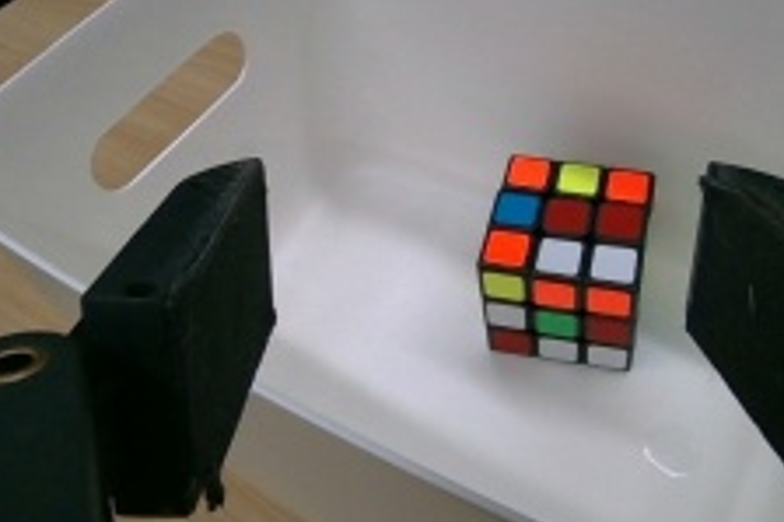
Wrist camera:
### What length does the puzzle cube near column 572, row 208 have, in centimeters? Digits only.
7.8

